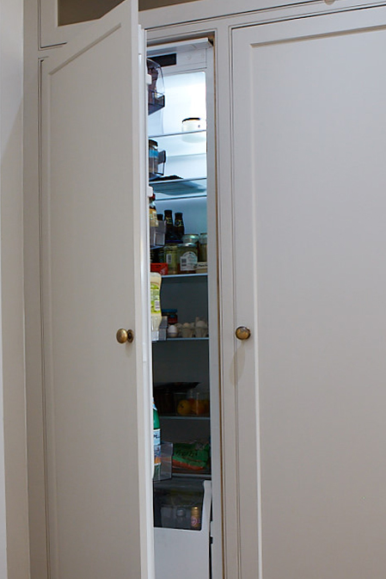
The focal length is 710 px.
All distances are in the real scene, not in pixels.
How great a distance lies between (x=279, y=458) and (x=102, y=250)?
81cm

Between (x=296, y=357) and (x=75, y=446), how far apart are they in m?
0.76

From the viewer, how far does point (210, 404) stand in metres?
2.32

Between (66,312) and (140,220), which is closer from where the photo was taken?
(140,220)

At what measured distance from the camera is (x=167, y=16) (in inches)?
89.1

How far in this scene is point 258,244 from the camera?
2130 mm

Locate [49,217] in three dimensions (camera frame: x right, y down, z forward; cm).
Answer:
(-48, -24, 240)

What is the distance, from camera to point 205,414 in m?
2.48

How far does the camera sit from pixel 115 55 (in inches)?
78.8

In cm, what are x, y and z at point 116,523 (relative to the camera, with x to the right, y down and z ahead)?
(-22, 67, 205)

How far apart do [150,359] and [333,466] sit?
24.6 inches

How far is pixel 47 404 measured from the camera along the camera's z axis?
241 cm

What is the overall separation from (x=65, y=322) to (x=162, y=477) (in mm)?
628

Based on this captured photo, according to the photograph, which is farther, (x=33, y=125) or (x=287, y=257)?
(x=33, y=125)

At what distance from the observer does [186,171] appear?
2.51 metres

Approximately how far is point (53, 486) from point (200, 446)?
0.50 m

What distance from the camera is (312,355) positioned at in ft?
6.76

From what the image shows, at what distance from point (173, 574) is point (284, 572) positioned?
433 mm

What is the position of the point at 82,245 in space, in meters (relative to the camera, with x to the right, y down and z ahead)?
(-0.34, -0.14, 2.21)

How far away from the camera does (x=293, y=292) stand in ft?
6.84

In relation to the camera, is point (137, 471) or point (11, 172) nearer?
point (137, 471)
